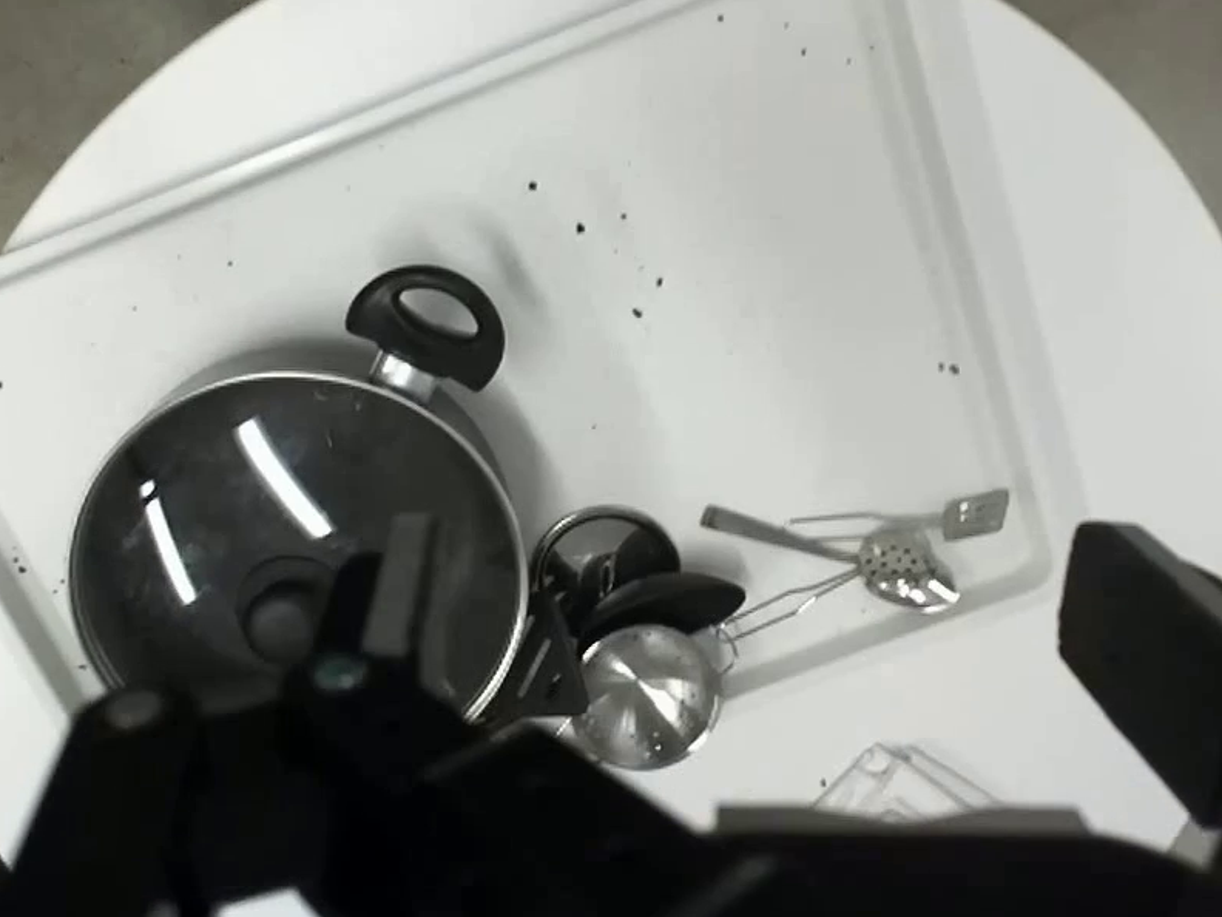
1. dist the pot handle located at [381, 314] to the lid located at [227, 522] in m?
~0.16 m
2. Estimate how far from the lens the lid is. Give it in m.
~0.65 m
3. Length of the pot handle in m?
~0.08 m
